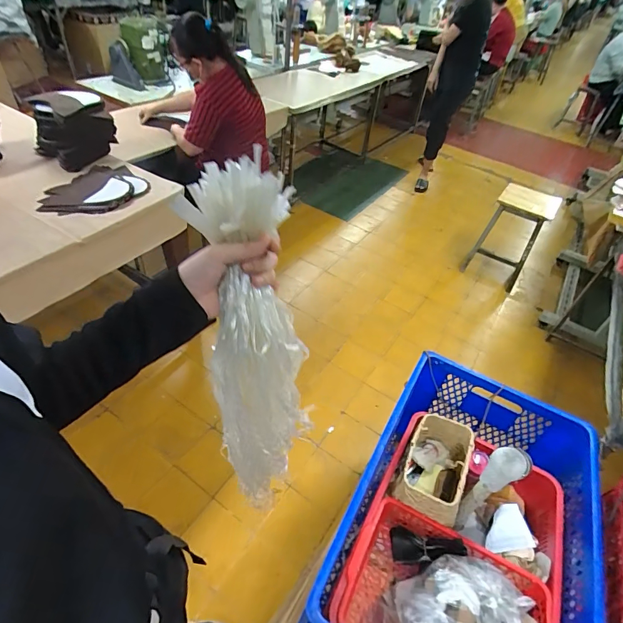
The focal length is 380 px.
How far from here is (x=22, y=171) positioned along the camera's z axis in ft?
4.421

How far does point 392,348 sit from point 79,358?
1698mm

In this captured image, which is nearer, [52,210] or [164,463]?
[52,210]

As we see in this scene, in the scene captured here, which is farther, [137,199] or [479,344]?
[479,344]

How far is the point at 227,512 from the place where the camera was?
1393mm

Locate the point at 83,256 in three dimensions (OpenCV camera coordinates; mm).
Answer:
(-710, -172, 1196)

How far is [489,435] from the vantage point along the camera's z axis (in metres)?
1.189

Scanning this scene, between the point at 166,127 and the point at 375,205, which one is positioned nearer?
the point at 166,127

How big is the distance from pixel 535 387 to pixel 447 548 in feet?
4.357

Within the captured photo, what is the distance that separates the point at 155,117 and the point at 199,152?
336mm

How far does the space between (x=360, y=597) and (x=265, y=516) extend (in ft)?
1.916

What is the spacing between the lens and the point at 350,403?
1.719 meters

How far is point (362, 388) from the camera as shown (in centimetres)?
178.4

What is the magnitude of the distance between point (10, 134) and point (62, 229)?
0.618 meters

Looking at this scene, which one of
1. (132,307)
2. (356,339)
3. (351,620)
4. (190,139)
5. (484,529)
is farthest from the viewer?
(356,339)

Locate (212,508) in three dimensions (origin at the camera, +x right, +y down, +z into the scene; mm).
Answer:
(-360, 717, 1397)

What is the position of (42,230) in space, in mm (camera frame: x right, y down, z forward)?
(-832, -251, 1190)

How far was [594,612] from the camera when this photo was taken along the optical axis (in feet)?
2.409

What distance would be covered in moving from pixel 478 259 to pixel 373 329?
0.915m

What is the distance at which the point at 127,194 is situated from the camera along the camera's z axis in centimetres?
132.6

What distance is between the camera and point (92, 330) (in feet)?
1.316

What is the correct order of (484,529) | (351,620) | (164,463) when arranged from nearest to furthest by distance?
1. (351,620)
2. (484,529)
3. (164,463)

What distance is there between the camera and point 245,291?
1.354ft
